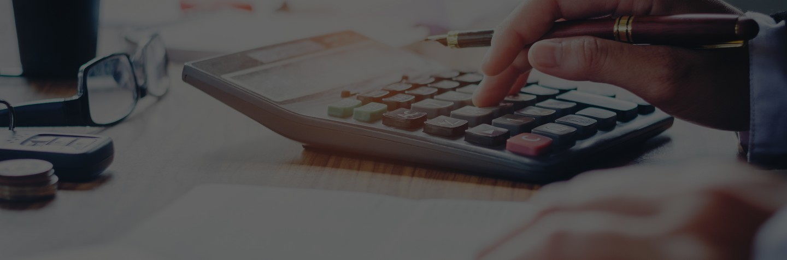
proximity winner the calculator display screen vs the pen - The pen.
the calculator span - 20cm.
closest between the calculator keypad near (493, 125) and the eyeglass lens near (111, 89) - The calculator keypad.
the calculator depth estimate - 40cm.
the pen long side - 13cm.
